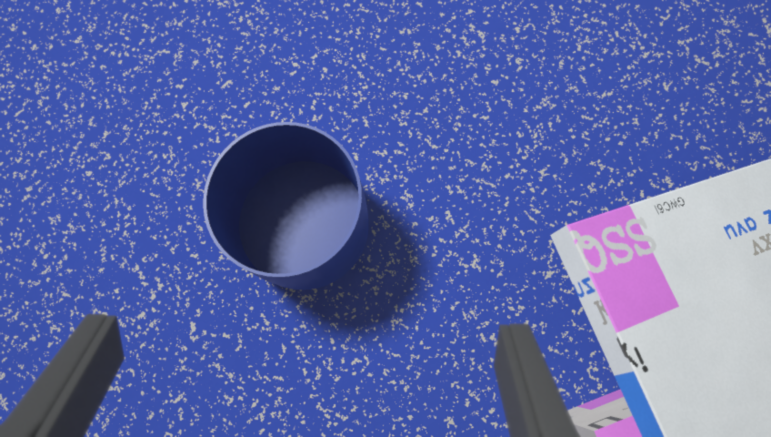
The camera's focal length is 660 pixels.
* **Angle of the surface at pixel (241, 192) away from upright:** 2°
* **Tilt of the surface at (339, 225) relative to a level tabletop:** 0°
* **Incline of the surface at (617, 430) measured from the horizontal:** 0°
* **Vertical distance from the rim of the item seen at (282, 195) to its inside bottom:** 4.1 cm
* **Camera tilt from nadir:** 13°
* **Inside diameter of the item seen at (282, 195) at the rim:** 5.6 cm
